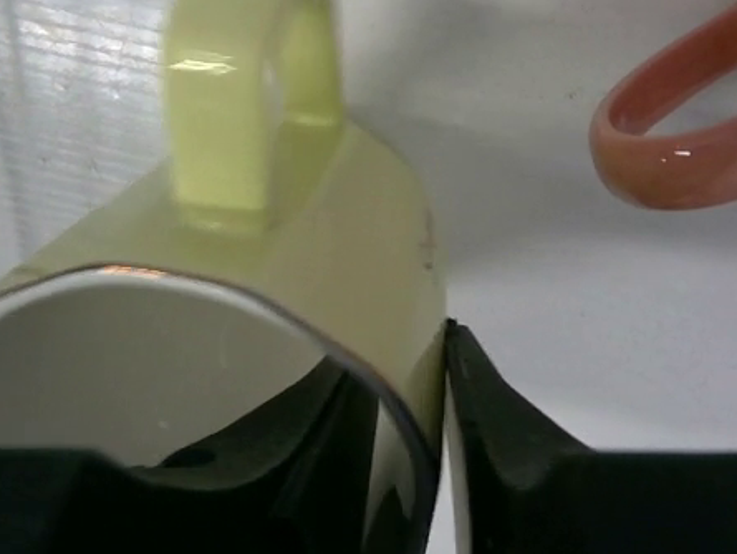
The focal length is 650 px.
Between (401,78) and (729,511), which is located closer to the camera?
(729,511)

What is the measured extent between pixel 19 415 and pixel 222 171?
6.2cm

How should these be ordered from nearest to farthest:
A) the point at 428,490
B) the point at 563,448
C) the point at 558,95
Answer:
the point at 563,448, the point at 428,490, the point at 558,95

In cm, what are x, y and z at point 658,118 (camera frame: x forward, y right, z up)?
(13.6, 6.4, 3.5)

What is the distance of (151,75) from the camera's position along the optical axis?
19.1cm

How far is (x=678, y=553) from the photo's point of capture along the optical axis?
3.0 cm

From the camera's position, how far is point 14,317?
0.345ft

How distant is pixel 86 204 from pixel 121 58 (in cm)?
5.1

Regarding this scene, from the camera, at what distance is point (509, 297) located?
0.699 feet

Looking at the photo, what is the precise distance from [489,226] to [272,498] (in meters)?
0.148

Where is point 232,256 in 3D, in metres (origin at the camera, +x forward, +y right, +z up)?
(0.088, -0.018, 0.003)

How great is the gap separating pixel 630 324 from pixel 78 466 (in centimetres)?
20.3

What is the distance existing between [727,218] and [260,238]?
15.8 centimetres

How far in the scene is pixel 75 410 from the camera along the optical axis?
0.127 metres

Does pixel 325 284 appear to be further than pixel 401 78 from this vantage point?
No

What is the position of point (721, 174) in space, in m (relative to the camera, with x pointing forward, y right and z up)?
(0.100, 0.058, 0.017)

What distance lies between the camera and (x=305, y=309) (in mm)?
88

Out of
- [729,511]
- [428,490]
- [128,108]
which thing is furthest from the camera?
[128,108]

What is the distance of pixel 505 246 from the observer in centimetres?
20.3

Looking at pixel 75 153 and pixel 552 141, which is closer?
pixel 552 141

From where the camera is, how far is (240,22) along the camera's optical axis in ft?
0.258

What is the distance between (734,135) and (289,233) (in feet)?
0.235

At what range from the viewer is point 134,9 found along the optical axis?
0.597 feet
